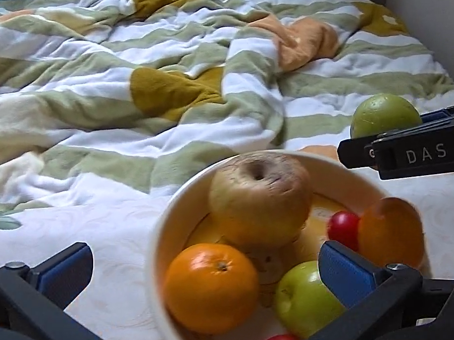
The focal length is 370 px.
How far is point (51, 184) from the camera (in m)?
0.540
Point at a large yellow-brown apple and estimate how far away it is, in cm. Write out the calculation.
Position in the image: (261, 192)
Opposite edges: (208, 200), (312, 200)
Apparent size = 312 - 208 = 104 px
Real size ≈ 6.8 cm
Distance from the camera = focal length × real size / apparent size = 370 × 6.8 / 104 = 24.2 cm
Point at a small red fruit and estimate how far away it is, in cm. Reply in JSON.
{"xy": [344, 223], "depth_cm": 25.2}
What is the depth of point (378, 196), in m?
0.267
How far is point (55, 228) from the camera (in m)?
0.282
